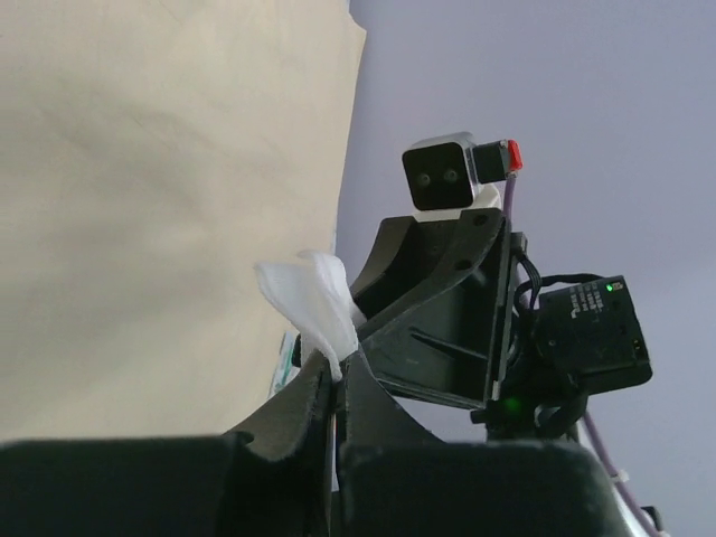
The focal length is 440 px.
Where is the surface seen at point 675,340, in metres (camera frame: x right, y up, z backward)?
(0.475, -0.105, -0.660)

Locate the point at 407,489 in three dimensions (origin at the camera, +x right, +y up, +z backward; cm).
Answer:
(0.3, -1.6, -3.1)

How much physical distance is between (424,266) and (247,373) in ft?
0.978

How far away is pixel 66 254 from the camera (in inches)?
9.58

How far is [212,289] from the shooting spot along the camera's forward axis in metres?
0.386

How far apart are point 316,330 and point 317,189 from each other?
49.1 cm

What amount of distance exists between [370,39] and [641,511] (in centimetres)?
70.9

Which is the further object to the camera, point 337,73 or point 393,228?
point 337,73

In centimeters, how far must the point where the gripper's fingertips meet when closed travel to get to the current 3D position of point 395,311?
3.7

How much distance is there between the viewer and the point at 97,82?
9.79 inches

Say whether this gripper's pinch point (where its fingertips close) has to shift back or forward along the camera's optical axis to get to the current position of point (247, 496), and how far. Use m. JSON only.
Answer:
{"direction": "back", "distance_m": 0.109}

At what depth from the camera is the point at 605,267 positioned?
66.8 centimetres

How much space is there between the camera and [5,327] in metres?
0.215

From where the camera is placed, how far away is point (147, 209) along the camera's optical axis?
0.980 ft

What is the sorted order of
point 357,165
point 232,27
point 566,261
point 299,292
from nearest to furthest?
point 299,292 < point 232,27 < point 566,261 < point 357,165

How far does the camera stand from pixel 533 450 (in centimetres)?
3.3

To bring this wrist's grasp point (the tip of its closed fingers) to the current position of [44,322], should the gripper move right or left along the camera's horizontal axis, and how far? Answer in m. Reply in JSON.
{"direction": "left", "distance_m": 0.167}

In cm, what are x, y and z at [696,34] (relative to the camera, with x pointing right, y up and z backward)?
(44.6, 32.0, -58.2)

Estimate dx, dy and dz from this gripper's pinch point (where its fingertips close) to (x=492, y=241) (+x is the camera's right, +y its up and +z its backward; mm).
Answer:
(71, 40, -66)

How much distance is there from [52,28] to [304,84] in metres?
0.324

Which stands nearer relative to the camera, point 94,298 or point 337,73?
point 94,298

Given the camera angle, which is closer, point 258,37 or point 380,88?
point 258,37

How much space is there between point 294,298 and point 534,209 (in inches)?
24.97

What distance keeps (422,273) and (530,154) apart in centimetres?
51.5

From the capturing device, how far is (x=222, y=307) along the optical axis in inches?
15.98

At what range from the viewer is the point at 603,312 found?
26.3 centimetres

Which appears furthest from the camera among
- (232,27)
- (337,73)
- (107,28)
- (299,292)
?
(337,73)
